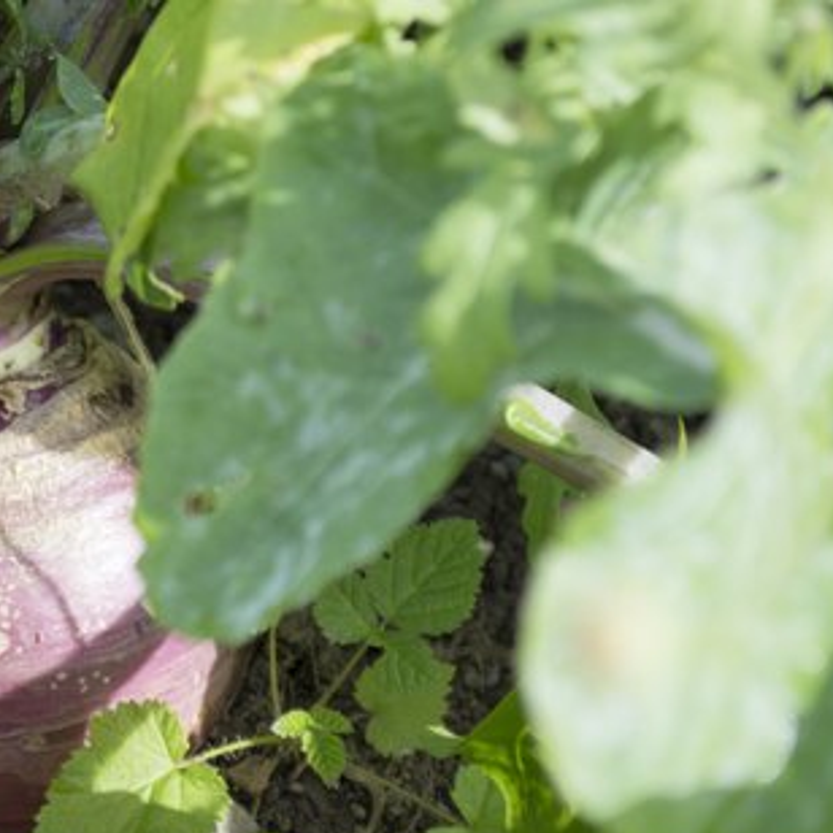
Input: closest to cam between the turnip stem seen at 569,442 and the green leaf seen at 309,371? Tell me briefly.
Output: The green leaf, it seems.
Input: How wide is the turnip stem seen at 569,442 from the gripper's point of view in inches? Tell me briefly.
Output: I'd say 0.5 inches.
